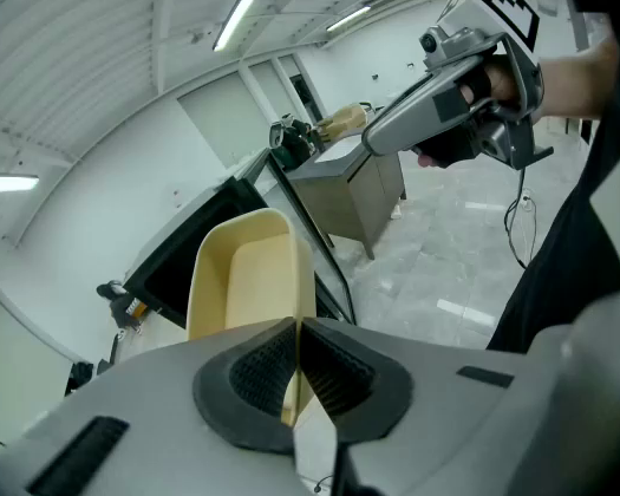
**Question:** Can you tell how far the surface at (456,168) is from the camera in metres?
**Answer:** 1.57 m.

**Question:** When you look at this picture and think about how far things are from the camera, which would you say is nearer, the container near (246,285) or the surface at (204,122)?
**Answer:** The container near (246,285).

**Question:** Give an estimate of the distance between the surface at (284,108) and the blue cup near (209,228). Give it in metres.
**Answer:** Not found.

